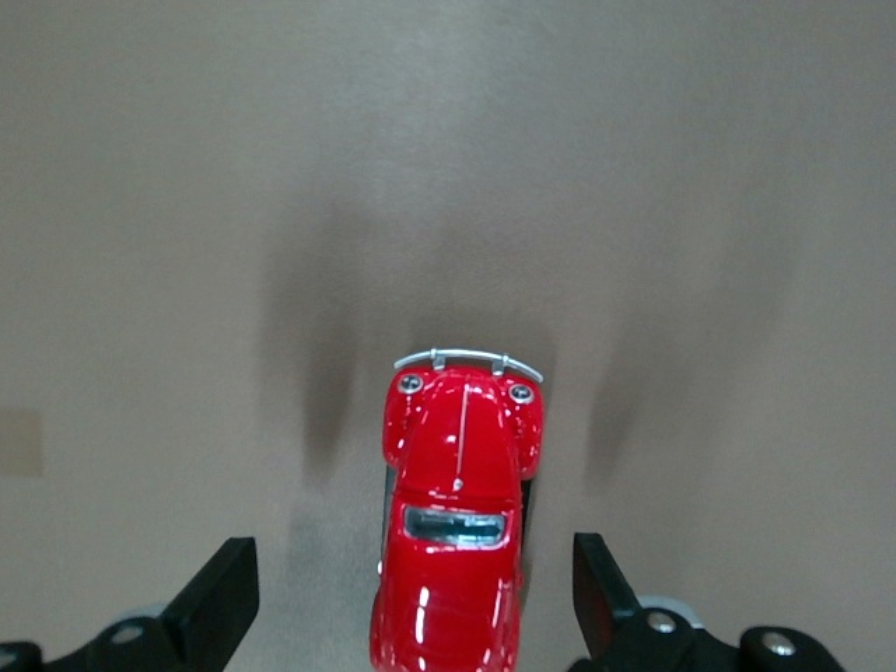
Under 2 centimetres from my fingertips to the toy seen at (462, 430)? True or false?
false
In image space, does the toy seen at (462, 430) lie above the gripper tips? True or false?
true
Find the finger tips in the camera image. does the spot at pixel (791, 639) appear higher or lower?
lower
